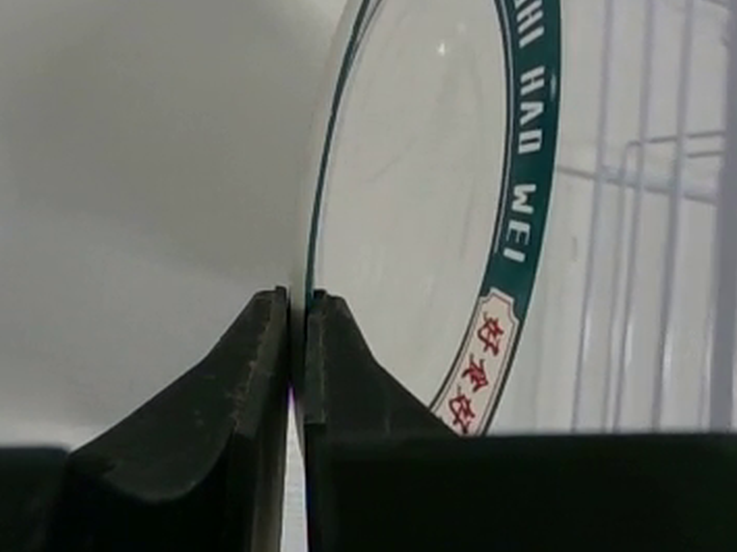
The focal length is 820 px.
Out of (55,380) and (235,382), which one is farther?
(55,380)

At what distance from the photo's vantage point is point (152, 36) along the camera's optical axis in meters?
0.301

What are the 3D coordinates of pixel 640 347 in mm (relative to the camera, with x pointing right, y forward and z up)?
(134, 413, -35)

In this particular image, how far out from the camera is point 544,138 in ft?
0.888

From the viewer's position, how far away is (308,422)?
8.9 cm

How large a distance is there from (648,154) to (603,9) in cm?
7.7

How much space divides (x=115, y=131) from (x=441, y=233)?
0.439ft

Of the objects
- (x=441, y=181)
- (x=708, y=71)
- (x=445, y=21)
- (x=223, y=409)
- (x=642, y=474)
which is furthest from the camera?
(x=708, y=71)

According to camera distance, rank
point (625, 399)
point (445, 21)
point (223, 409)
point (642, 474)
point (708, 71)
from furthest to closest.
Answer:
point (708, 71) → point (625, 399) → point (445, 21) → point (223, 409) → point (642, 474)

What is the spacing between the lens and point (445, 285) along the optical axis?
0.246m

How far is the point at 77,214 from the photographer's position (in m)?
0.290

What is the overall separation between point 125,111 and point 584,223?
22.2 centimetres

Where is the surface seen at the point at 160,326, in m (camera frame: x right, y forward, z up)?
(-0.078, 0.304, -0.019)

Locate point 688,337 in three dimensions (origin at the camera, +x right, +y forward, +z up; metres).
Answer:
(0.164, 0.427, -0.031)

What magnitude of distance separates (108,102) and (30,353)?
95 millimetres

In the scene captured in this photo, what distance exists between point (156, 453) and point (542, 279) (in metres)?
0.323

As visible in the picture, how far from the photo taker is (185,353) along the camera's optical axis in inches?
12.16

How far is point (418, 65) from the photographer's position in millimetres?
215

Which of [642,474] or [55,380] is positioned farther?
[55,380]

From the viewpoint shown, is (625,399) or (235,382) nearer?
(235,382)

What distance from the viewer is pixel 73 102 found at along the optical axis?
28.8 centimetres

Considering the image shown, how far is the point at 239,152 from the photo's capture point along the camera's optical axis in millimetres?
316
